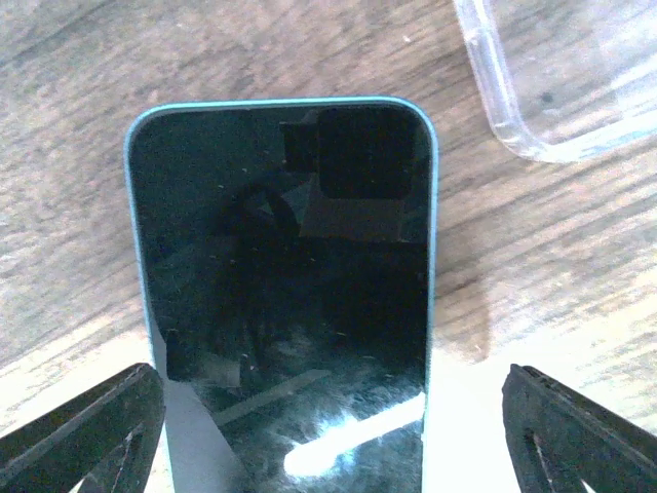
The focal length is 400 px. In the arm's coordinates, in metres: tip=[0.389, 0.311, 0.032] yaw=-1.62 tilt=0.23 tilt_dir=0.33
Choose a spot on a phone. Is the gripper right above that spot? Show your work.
Phone: at (283, 215)
Where the gripper would land: (335, 372)
Gap right in the image ≈ -0.012 m
Gap up in the image ≈ 0.040 m
Image right, in the arm's axes = (cos(yaw), sin(yaw)) = (cos(-1.62), sin(-1.62)) = (-0.049, -0.999)
Image up, in the arm's axes = (-sin(yaw), cos(yaw)) = (0.999, -0.049)
Move = gap right · image right + gap up · image up = -0.012 · (-0.049, -0.999) + 0.040 · (0.999, -0.049) = (0.041, 0.010) m
Goal = tip + move = (0.389, 0.311) + (0.041, 0.010) = (0.430, 0.321) m
Length of the move = √(0.041² + 0.010²) = 0.042 m
Lined up (within 0.02 m)? 0.042 ≥ 0.02, so no
